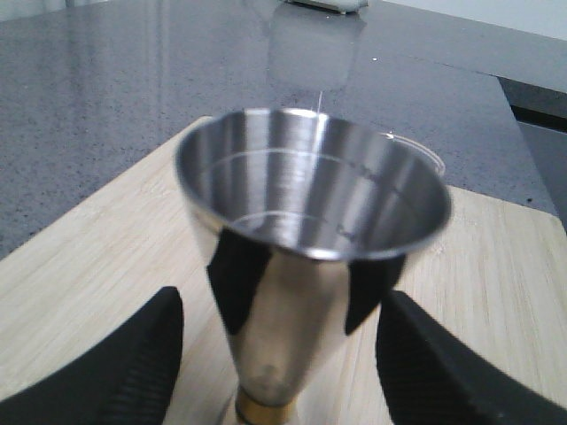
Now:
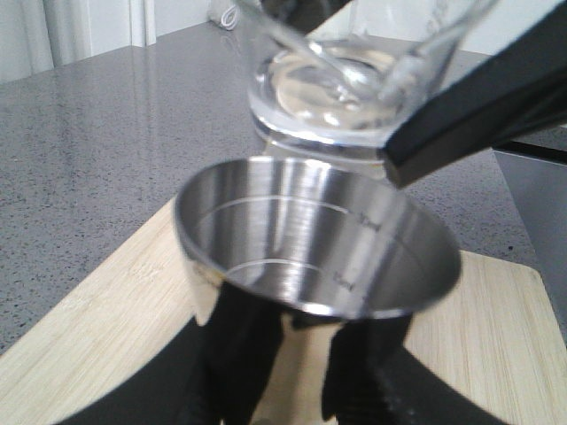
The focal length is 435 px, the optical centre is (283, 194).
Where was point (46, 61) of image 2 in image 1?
[59, 2]
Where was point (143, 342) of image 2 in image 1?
[155, 251]
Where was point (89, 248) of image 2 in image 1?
[101, 170]
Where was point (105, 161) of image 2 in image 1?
[117, 95]
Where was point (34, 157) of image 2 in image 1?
[45, 86]
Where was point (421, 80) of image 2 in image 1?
moved
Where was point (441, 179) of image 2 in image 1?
[460, 134]
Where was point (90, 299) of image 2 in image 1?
[102, 210]
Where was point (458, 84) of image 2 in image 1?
moved
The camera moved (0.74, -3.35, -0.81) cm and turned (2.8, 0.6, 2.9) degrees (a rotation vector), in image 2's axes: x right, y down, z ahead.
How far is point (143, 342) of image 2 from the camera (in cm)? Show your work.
Same point in image 1: (155, 251)
Lens distortion: small
Without the rotation = (155, 251) rotated by (-2.8, -0.6, -2.9) degrees = (153, 280)
Shift in y = 280 - 342 = -62 px
Pixels from centre = 280 - 194 = 86 px
Depth = (focal length * move down - pixels from centre * move ahead) / shift = (435 * (-3.35) - 86 * (-0.81)) / (-62) = (-1457.25 - (-69.66)) / (-62) = -1387.59 / (-62) = 22.4 cm
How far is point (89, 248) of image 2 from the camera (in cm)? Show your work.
Same point in image 1: (101, 170)
Lens distortion: small
Without the rotation = (101, 170) rotated by (-2.8, -0.6, -2.9) degrees = (95, 201)
Shift in y = 201 - 248 = -47 px
Pixels from centre = 201 - 194 = 7 px
Depth = (focal length * move down - pixels from centre * move ahead) / shift = (435 * (-3.35) - 7 * (-0.81)) / (-47) = (-1457.25 - (-5.67)) / (-47) = -1451.58 / (-47) = 30.9 cm
